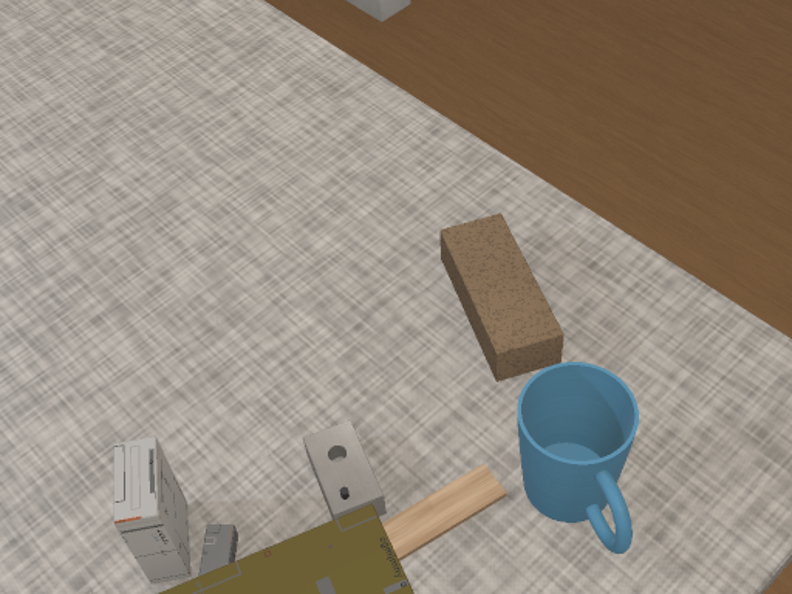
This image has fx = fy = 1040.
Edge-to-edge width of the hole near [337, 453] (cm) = 1.3
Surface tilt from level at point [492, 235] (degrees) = 0
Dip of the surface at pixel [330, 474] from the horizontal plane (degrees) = 0
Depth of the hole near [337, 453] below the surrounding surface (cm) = 1.6
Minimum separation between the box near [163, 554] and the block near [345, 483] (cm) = 8.9
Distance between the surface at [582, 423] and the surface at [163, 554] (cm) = 29.1
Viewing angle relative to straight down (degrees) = 38
